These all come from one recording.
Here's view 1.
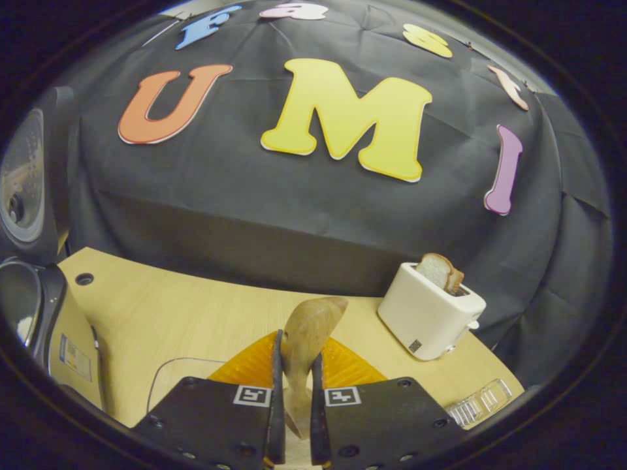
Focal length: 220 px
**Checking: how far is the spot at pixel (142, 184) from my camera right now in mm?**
414 millimeters

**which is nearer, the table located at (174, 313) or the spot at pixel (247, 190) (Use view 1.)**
the table located at (174, 313)

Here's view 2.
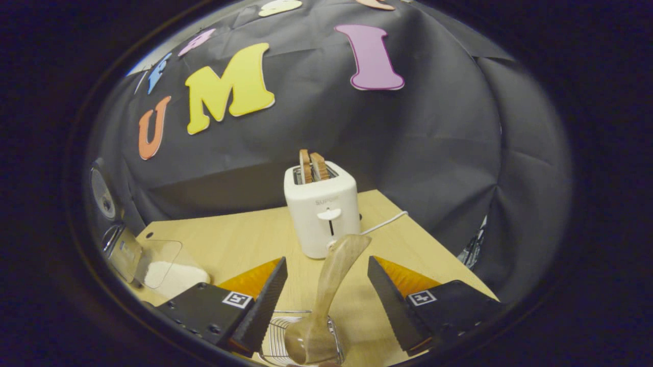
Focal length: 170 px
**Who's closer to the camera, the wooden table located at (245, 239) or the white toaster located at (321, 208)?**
the white toaster

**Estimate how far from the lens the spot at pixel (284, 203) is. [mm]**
546 millimeters

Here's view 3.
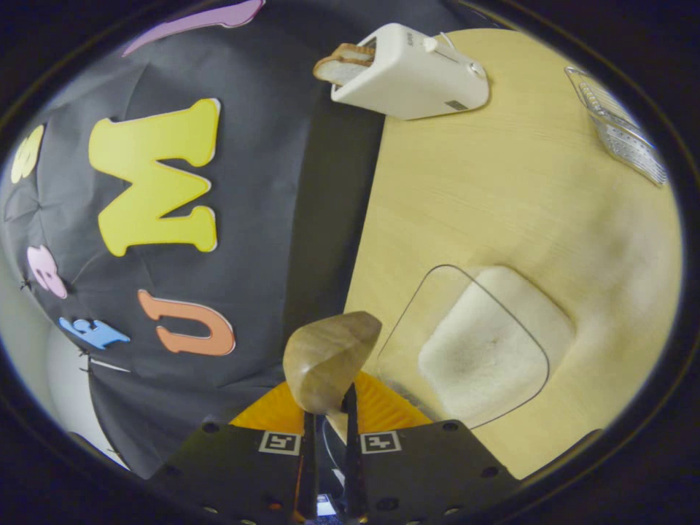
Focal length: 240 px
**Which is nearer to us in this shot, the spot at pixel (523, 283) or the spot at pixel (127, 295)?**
the spot at pixel (523, 283)

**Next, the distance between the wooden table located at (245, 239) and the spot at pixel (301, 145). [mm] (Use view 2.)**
324 millimeters

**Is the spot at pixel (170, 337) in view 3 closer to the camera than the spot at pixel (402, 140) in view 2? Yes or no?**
no

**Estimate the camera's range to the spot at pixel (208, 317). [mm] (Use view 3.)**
579 millimeters

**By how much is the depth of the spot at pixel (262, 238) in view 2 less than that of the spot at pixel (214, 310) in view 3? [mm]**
182 millimeters

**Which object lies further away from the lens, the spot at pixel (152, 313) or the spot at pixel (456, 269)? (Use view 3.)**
the spot at pixel (152, 313)

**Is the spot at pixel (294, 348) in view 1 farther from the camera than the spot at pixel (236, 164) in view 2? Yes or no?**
no

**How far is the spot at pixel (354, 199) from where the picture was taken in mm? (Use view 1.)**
455 millimeters

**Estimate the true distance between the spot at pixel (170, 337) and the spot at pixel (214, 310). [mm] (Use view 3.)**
226 millimeters

